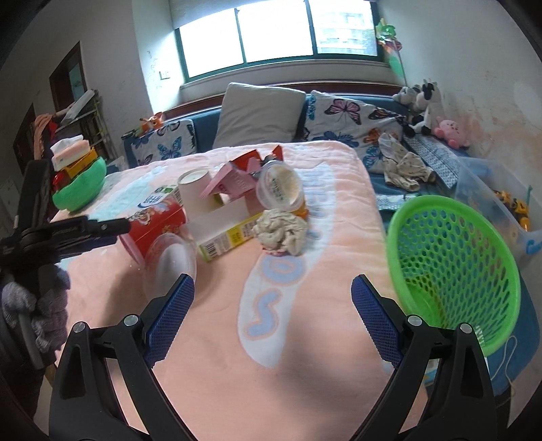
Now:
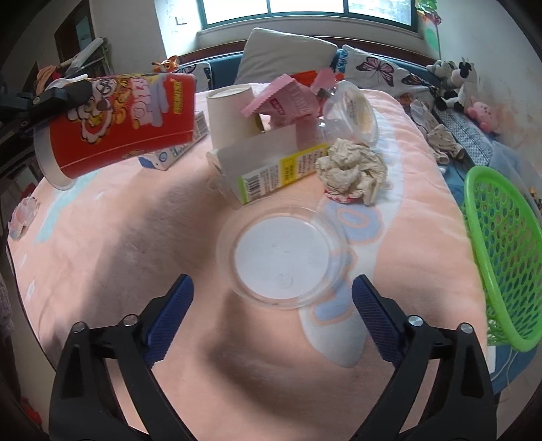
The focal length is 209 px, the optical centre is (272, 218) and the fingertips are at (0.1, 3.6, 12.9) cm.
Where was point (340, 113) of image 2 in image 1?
[264, 190]
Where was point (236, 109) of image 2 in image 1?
[198, 191]
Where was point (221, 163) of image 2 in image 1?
[189, 233]
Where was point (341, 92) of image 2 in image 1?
[264, 174]
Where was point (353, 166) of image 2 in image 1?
[276, 230]
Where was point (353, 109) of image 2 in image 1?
[276, 184]
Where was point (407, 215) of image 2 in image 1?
[326, 259]
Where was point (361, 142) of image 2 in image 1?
[282, 210]
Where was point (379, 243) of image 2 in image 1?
[300, 283]
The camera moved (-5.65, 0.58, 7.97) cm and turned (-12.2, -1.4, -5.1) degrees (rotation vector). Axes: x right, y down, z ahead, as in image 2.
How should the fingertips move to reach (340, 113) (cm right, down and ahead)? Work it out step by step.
Match in image 1: (264, 190)
Lens distortion: too large to triangulate
Depth by eye ≈ 15.8 cm
Right of the camera ≈ 5.9 cm
Down from the camera ≈ -9.1 cm
Offset = (right, down, depth) − fingertips = (5.9, -9.1, 15.8) − (0.1, 3.6, 12.9) = (5.8, -12.7, 2.9) cm
Would closing now pinch that exact spot? no
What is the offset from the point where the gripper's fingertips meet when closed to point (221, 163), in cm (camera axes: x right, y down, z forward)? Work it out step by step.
Match in image 1: (189, 233)
Lens distortion: too large to triangulate
Depth by eye ≈ 20.0 cm
Right of the camera ≈ -5.2 cm
Down from the camera ≈ -5.6 cm
Offset = (right, down, depth) − fingertips = (-5.2, -5.6, 20.0) − (0.1, 3.6, 12.9) = (-5.3, -9.2, 7.1) cm
Would closing now pinch that exact spot? no
